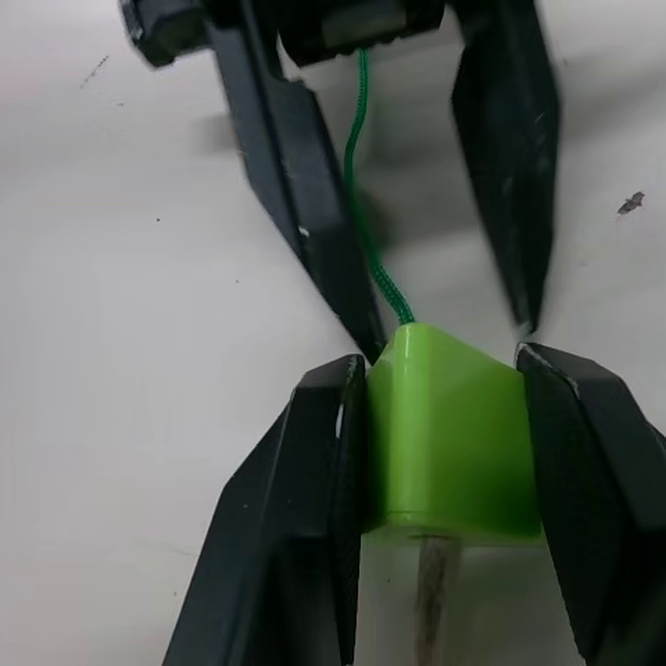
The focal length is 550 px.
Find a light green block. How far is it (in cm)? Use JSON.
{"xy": [446, 437], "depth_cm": 7.8}
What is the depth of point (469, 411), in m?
0.082
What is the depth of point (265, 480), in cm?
6.4
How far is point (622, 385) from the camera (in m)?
0.075
